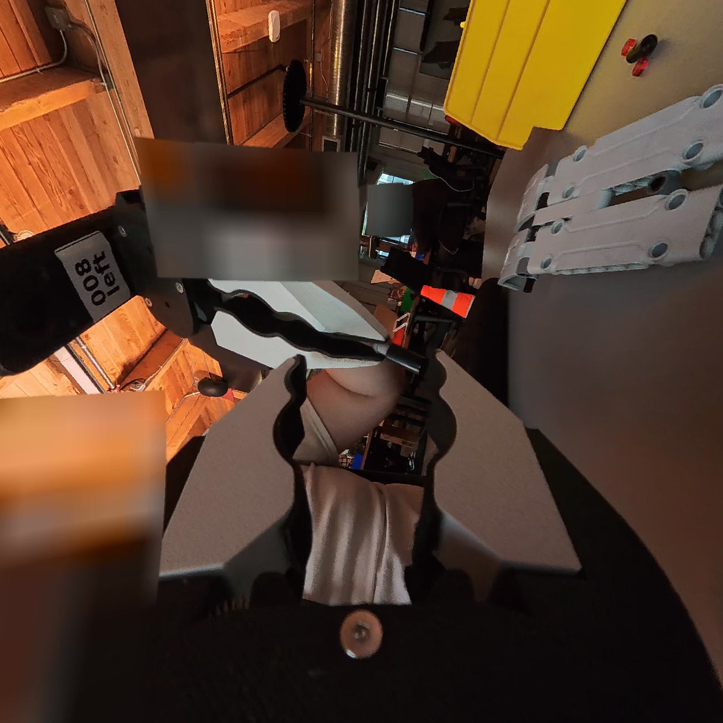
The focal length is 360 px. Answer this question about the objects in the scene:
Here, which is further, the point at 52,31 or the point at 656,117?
the point at 52,31

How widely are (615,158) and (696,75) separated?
0.05m

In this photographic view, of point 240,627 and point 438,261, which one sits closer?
point 240,627

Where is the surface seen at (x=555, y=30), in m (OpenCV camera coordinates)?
(0.140, -0.234, 0.270)

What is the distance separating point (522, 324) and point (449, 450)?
21.1cm

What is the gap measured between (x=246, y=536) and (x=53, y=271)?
17.6 cm

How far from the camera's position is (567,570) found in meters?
0.06

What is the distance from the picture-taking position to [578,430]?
0.506 feet

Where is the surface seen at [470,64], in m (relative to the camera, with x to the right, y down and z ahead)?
(0.085, -0.226, 0.291)

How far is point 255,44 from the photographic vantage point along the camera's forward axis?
4.83 meters

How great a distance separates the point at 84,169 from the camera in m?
2.99

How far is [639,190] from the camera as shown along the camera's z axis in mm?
151

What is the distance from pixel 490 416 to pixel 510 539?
37 millimetres

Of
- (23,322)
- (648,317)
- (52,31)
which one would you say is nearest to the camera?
(648,317)

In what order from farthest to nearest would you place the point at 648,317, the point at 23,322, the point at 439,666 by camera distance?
the point at 23,322
the point at 648,317
the point at 439,666

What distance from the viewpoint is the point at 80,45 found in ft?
8.53

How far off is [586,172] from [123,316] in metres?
4.38

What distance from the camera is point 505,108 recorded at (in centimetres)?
30.7

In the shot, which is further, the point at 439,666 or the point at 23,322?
the point at 23,322

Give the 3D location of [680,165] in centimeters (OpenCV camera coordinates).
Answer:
(10.8, -6.5, 12.4)

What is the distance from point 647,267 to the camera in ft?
0.43

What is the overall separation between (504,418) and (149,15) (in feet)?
11.15

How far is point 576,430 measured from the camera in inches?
6.13
